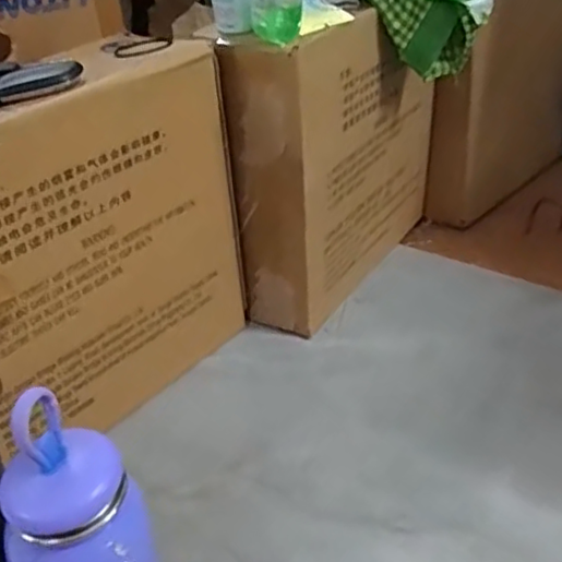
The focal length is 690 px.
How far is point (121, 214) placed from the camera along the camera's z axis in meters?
0.511

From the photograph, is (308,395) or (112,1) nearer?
(308,395)

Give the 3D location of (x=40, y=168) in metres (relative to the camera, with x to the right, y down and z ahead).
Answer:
(-0.158, -0.074, 0.441)

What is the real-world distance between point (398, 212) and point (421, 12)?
0.237m

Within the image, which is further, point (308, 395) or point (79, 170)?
point (308, 395)

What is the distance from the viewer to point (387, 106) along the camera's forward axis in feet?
2.220

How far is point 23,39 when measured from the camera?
65.6 cm

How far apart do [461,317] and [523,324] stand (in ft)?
0.184

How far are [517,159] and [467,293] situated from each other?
286mm

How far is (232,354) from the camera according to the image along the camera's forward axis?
2.107 feet

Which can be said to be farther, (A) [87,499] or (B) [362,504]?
(B) [362,504]

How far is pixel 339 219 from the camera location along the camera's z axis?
652 mm

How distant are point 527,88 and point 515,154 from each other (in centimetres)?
8.1

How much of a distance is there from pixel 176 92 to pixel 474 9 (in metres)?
0.271

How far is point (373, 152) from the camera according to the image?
67.6 cm

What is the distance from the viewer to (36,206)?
448 mm

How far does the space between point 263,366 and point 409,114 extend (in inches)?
12.34

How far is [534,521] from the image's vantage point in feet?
1.572

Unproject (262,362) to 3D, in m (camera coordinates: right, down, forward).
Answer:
(-0.017, 0.074, 0.630)

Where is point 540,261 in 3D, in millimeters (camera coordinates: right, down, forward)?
(293, -23, 803)

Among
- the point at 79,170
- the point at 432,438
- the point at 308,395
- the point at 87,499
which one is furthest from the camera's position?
the point at 308,395

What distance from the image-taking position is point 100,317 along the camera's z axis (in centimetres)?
52.5

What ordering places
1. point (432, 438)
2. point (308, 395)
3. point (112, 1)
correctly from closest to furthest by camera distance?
1. point (432, 438)
2. point (308, 395)
3. point (112, 1)
